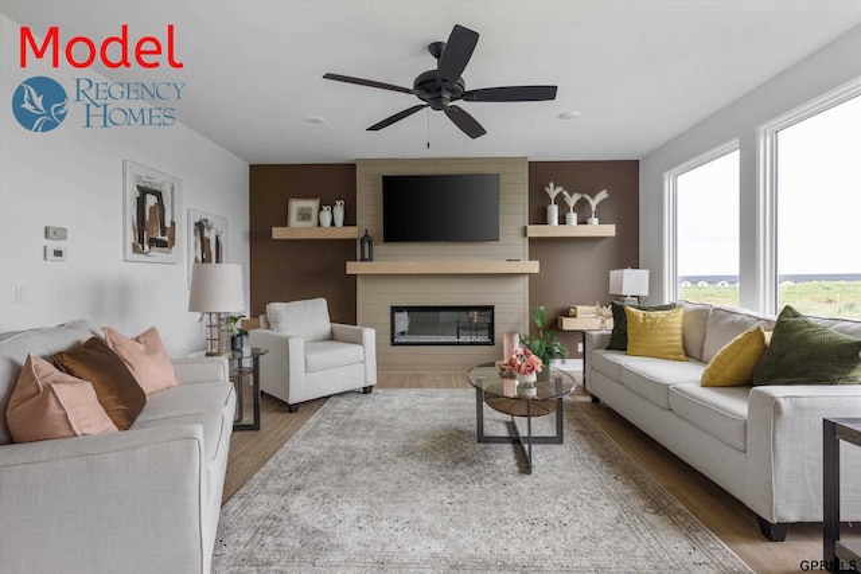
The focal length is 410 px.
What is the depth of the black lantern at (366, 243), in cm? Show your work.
Endpoints: (366, 229), (366, 261)
Real size ≈ 37.7 cm
Size in pixels = 261 - 229 = 32 px
Distance = focal length · real size / size in pixels = 410 · 37.7 / 32 = 483.0 cm
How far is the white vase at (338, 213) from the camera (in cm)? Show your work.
Endpoints: (338, 199), (338, 227)
Real size ≈ 33.6 cm
Size in pixels = 227 - 199 = 28 px
Distance = focal length · real size / size in pixels = 410 · 33.6 / 28 = 492.0 cm
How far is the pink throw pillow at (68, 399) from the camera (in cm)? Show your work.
Endpoints: (7, 428), (118, 428)
Real size ≈ 36.8 cm
Size in pixels = 118 - 7 = 111 px
Distance = focal length · real size / size in pixels = 410 · 36.8 / 111 = 135.9 cm
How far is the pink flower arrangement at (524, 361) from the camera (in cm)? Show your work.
Endpoints: (500, 364), (542, 364)
Real size ≈ 26.7 cm
Size in pixels = 542 - 500 = 42 px
Distance = focal length · real size / size in pixels = 410 · 26.7 / 42 = 260.6 cm
